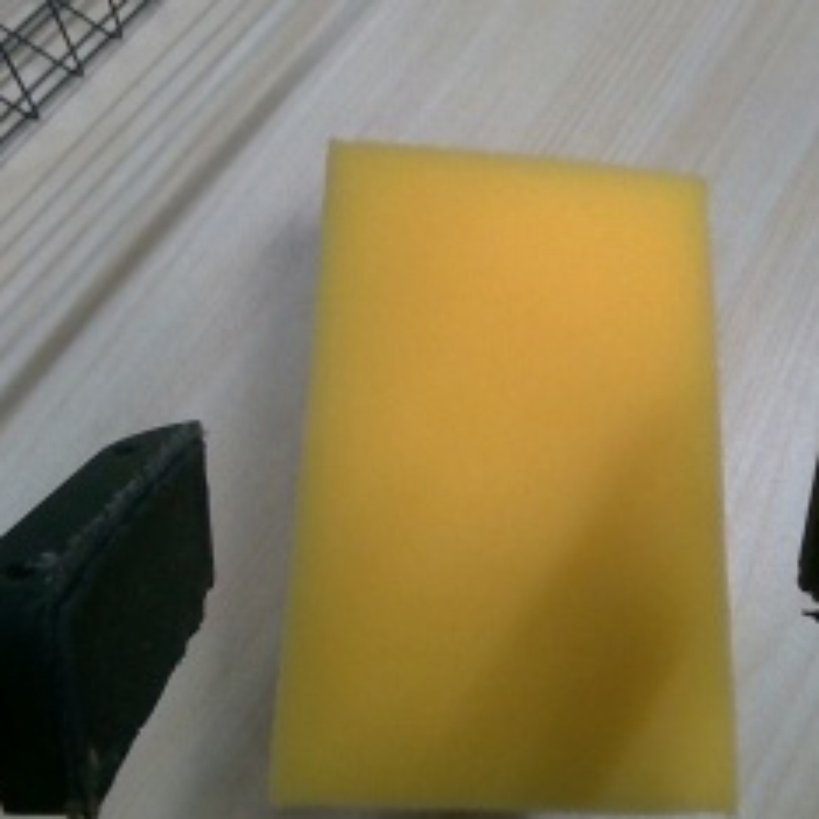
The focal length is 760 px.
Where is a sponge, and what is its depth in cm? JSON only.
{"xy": [505, 481], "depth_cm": 12.1}
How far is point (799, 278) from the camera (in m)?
0.174
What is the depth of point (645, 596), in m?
0.117
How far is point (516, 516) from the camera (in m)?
0.120
